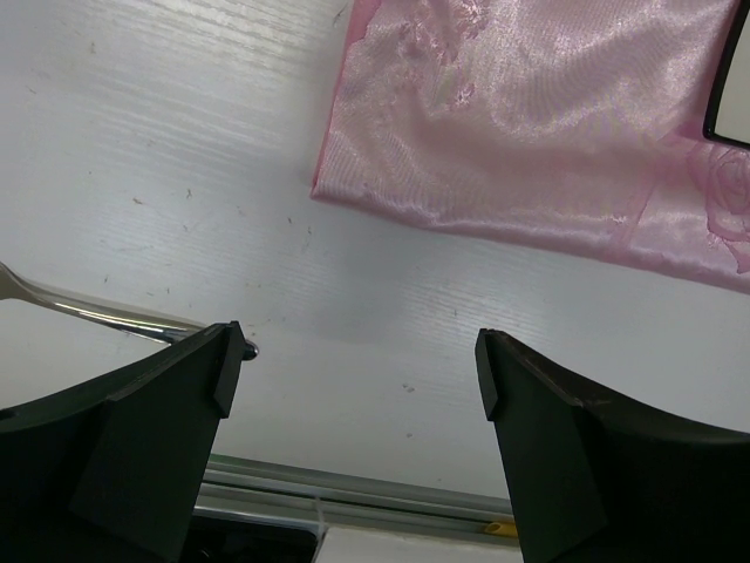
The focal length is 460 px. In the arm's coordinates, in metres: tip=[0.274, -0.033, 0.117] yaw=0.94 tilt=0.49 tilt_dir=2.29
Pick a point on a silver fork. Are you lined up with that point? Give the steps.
Silver fork: pixel (162, 329)
Where the gripper would land: (341, 237)
Gap right in the picture ≈ -0.103 m
Gap up in the picture ≈ -0.052 m
Picture right, in the arm's axes = (cos(yaw), sin(yaw)) = (cos(0.94), sin(0.94)) = (0.590, 0.808)
Picture up, in the arm's axes = (-sin(yaw), cos(yaw)) = (-0.808, 0.590)
Move = gap right × picture right + gap up × picture up = -0.103 × (0.590, 0.808) + (-0.052) × (-0.808, 0.590) = (-0.019, -0.114) m
Goal = tip + move = (0.274, -0.033) + (-0.019, -0.114) = (0.255, -0.147) m
Length of the move = √((-0.019)² + (-0.114)²) = 0.116 m
Lined up (within 0.02 m)? 0.116 ≥ 0.02, so no
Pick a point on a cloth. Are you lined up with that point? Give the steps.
Cloth: pixel (524, 122)
Where the gripper would land: (341, 237)
Gap right in the picture ≈ 0.089 m
Gap up in the picture ≈ 0.059 m
Picture right, in the arm's axes = (cos(yaw), sin(yaw)) = (cos(0.94), sin(0.94)) = (0.590, 0.808)
Picture up, in the arm's axes = (-sin(yaw), cos(yaw)) = (-0.808, 0.590)
Move = gap right × picture right + gap up × picture up = 0.089 × (0.590, 0.808) + 0.059 × (-0.808, 0.590) = (0.005, 0.107) m
Goal = tip + move = (0.274, -0.033) + (0.005, 0.107) = (0.279, 0.074) m
Length of the move = √(0.005² + 0.107²) = 0.107 m
Lined up (within 0.02 m)? 0.107 ≥ 0.02, so no
